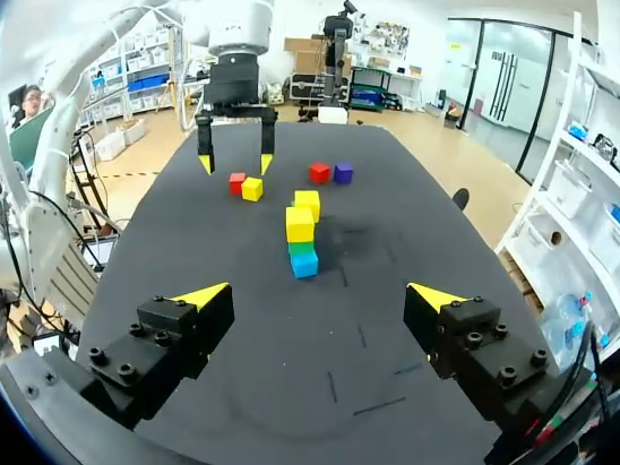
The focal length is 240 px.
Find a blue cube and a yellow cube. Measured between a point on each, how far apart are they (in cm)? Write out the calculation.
Blue cube: pixel (303, 263), depth ≈ 29.3 cm
Yellow cube: pixel (299, 217), depth ≈ 27.0 cm
Difference across the image ≈ 5.8 cm
Depth difference = 29.3 − 27.0 = 2.3 cm
Distance = √(difference across the image² + depth difference²) = √(5.8² + 2.3²) = 6.2 cm
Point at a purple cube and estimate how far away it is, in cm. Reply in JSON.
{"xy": [344, 171], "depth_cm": 49.4}
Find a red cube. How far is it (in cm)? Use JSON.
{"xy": [318, 171], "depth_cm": 48.0}
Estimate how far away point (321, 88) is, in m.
3.164
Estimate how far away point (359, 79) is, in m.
4.031
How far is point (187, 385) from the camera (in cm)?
16.5
